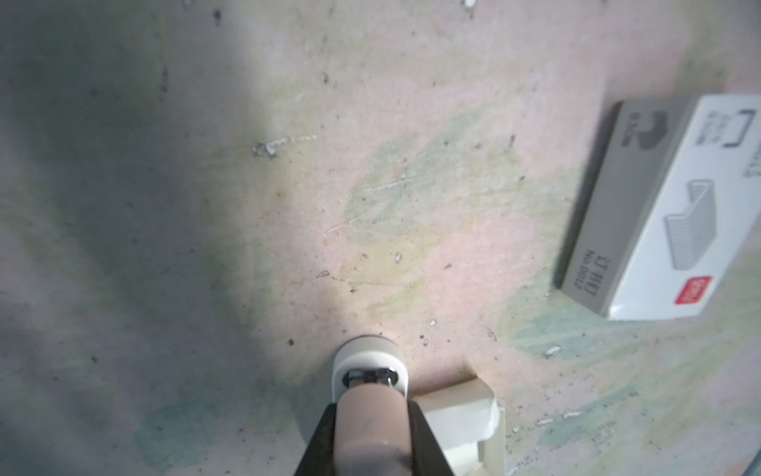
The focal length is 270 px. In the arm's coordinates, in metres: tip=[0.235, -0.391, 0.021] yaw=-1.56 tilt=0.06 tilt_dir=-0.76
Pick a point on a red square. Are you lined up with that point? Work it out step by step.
Red square: pixel (688, 291)
Going straight down, the gripper lands at: (366, 383)
Offset right in the image: about 0.092 m
Offset up in the image: about 0.047 m
Image right, in the arm's axes = (cos(yaw), sin(yaw)) = (cos(-1.56), sin(-1.56)) = (0.011, -1.000)
Image up, in the arm's axes = (-sin(yaw), cos(yaw)) = (1.000, 0.011)
Move = offset right * image right + offset up * image up = 0.092 * (0.011, -1.000) + 0.047 * (1.000, 0.011) = (0.048, -0.091) m
Target = tip + move = (0.235, -0.391) + (0.048, -0.091) = (0.283, -0.482) m
Distance to move = sqrt(0.048^2 + (-0.091)^2) = 0.103 m
Lined up (within 0.02 m)? 0.103 >= 0.02, so no
